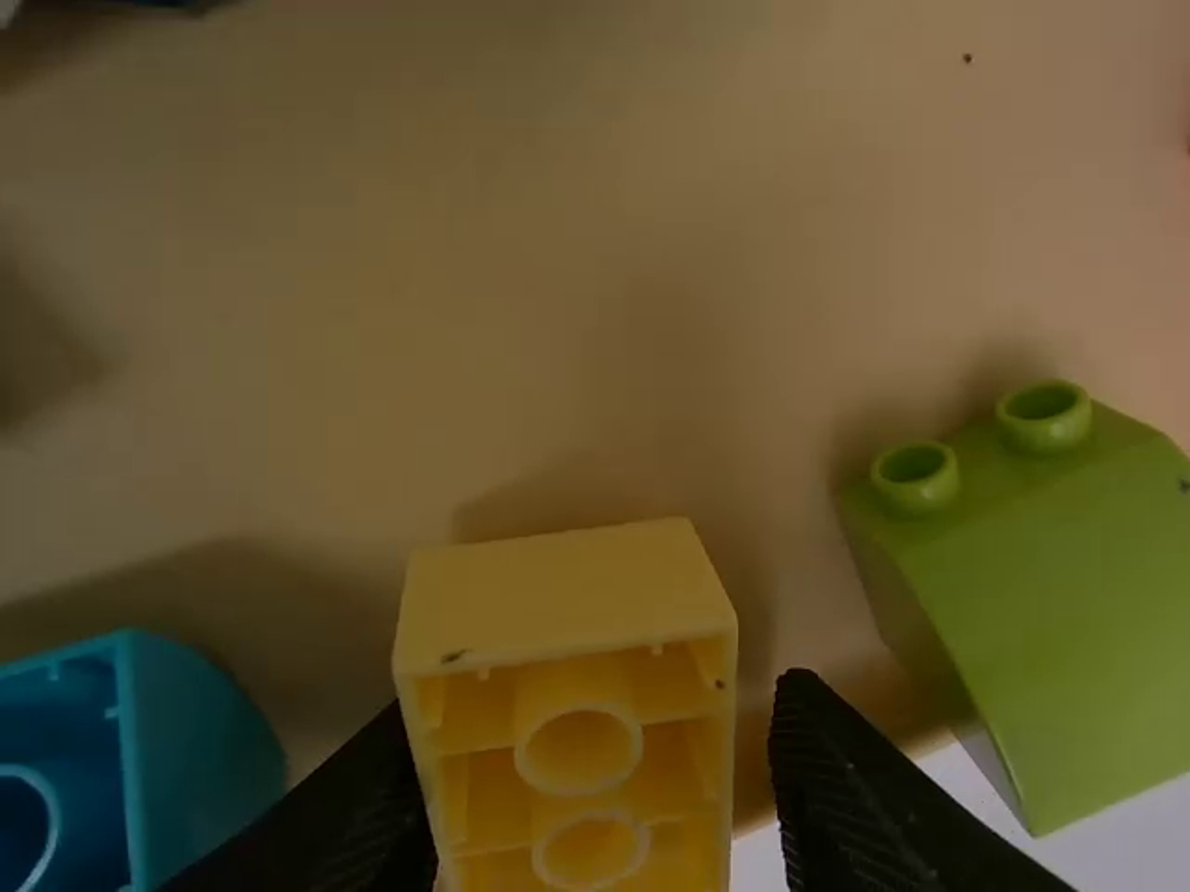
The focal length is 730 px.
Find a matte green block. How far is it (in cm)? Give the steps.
Pixel: (1096, 593)
Edges: (979, 418), (1142, 791)
Size in pixels = √((1142 - 979)² + (791 - 418)²) = 407 px
True size ≈ 4.3 cm
Distance from the camera = focal length · true size / size in pixels = 730 · 4.3 / 407 = 7.7 cm
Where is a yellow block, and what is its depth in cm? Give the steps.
Pixel: (568, 593)
Edges: (402, 705), (735, 705)
Size in pixels = 735 - 402 = 333 px
True size ≈ 3.2 cm
Distance from the camera = focal length · true size / size in pixels = 730 · 3.2 / 333 = 7.0 cm
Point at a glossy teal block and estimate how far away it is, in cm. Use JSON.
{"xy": [207, 760], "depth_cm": 7.3}
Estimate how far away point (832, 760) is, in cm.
7.2
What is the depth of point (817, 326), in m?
0.082
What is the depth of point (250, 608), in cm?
8.6
